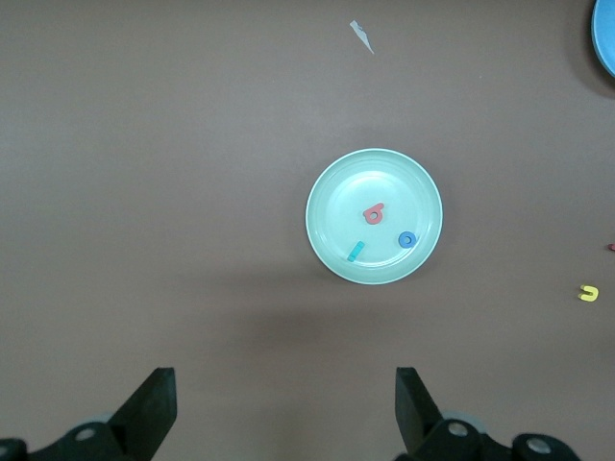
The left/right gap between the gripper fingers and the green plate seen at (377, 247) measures 11.0 centimeters to the right.
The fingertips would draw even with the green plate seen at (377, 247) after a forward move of 40.1 centimeters.
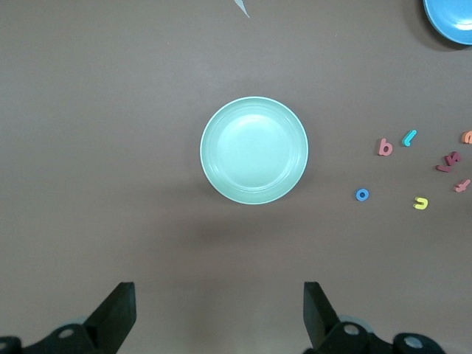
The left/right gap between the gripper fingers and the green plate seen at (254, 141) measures 4.1 centimeters to the right.
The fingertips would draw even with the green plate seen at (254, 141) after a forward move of 38.4 centimeters.
